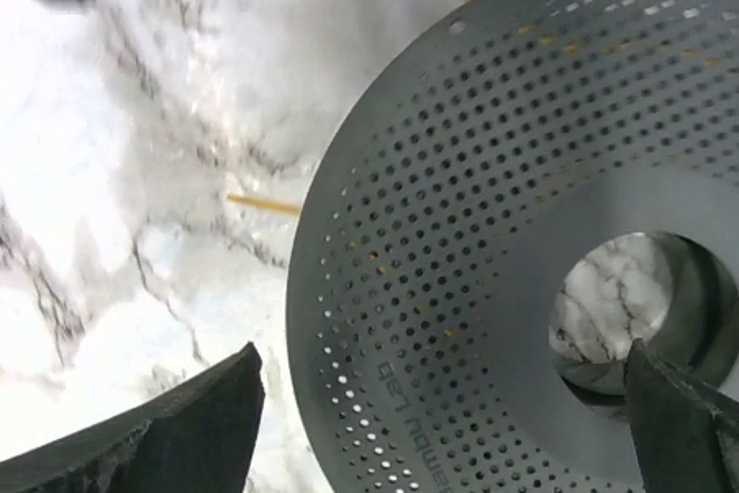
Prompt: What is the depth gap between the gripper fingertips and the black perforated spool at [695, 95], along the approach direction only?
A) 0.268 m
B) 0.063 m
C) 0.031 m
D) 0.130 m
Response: B

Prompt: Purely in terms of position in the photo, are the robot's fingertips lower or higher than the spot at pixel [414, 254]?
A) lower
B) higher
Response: A

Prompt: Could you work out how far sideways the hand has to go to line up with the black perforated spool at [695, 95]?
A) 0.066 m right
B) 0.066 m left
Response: A

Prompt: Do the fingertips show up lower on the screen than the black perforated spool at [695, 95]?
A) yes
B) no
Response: A

